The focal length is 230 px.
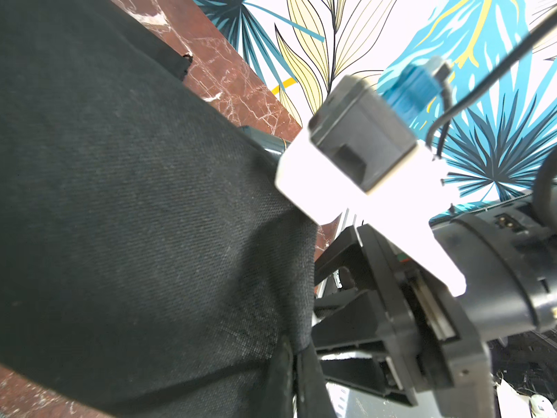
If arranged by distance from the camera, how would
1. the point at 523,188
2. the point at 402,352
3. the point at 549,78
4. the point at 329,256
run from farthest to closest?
1. the point at 523,188
2. the point at 549,78
3. the point at 329,256
4. the point at 402,352

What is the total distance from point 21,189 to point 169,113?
0.046 metres

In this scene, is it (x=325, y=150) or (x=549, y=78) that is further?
(x=549, y=78)

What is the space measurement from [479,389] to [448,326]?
0.023 metres

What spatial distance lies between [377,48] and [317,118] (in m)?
0.510

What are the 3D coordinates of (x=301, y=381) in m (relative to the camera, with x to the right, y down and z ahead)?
(0.007, 0.047, 0.068)

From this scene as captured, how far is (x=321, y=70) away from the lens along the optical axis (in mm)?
537

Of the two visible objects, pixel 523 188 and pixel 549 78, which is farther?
pixel 523 188

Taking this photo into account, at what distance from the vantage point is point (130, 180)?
0.078 m

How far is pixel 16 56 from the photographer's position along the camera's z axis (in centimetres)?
7.2

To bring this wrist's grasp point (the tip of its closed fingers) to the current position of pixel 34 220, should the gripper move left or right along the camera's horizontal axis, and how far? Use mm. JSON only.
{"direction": "left", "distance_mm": 80}

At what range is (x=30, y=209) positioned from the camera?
2.96 inches

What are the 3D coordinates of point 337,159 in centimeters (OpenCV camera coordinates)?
(2.0, -1.5, 7.6)

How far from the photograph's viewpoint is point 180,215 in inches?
3.29

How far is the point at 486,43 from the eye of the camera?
0.389 metres

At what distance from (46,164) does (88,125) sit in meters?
0.016

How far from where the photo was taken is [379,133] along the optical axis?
0.071m

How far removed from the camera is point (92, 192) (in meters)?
0.076

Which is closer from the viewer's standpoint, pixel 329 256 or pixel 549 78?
pixel 329 256

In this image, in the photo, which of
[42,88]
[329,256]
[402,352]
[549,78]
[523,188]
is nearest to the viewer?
[42,88]

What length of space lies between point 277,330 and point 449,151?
0.630m

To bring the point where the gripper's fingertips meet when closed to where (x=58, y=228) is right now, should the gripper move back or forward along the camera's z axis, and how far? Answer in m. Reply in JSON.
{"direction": "back", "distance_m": 0.017}

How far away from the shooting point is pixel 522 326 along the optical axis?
0.329 ft

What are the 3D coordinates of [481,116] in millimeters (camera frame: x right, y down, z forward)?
(428, -181, 463)

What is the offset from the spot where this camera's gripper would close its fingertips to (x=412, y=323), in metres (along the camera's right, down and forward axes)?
(0.051, -0.004, 0.002)

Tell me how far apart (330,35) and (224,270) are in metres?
0.549

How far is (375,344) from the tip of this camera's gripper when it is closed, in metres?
0.042
